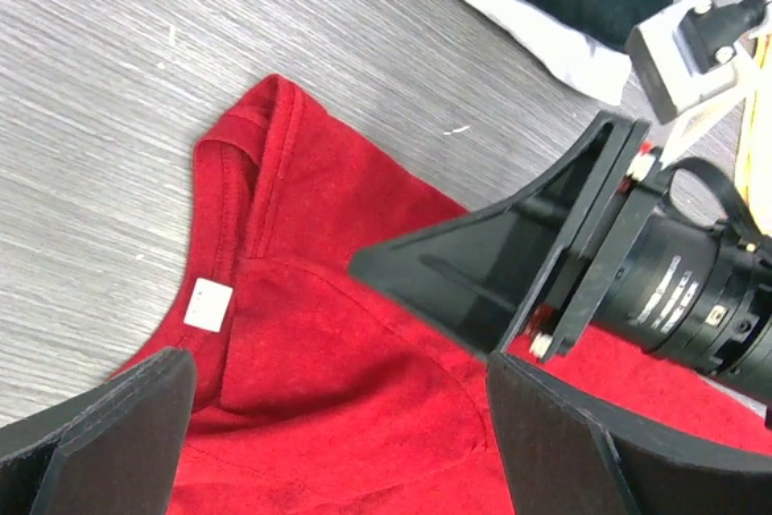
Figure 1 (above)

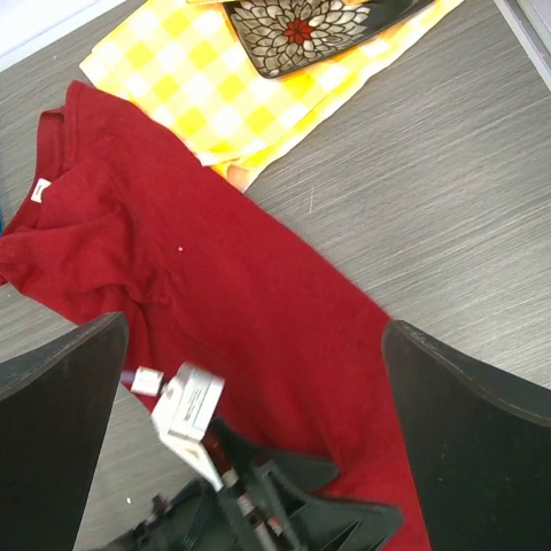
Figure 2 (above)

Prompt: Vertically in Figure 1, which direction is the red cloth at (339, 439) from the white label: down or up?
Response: down

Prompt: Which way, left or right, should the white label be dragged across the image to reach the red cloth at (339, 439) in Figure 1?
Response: right

